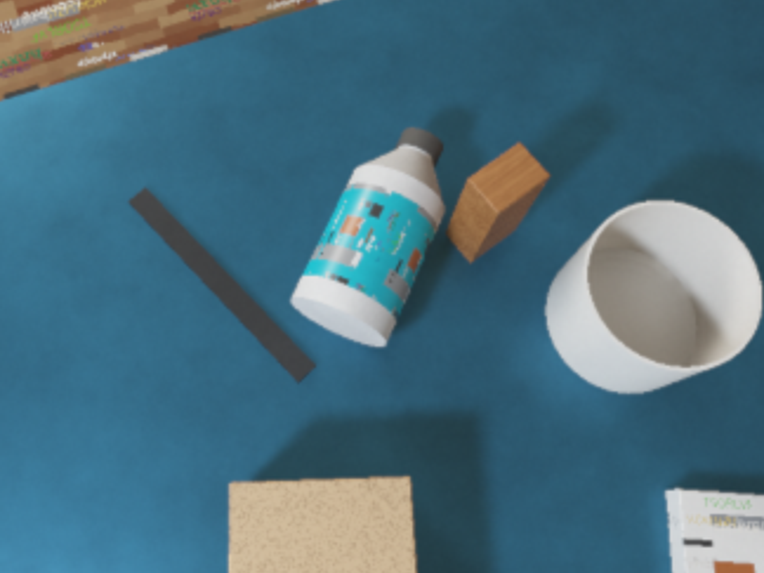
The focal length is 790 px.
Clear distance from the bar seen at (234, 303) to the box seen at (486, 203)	12.7 cm
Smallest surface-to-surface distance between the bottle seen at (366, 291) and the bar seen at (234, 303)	1.8 cm
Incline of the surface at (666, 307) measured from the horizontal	0°
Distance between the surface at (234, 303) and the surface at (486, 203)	18.2 cm
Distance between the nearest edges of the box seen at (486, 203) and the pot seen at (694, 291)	4.1 cm
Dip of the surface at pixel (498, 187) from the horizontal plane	1°
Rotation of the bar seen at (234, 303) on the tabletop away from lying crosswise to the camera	45°
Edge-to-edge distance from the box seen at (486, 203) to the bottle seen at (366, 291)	0.6 cm
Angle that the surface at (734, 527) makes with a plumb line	90°
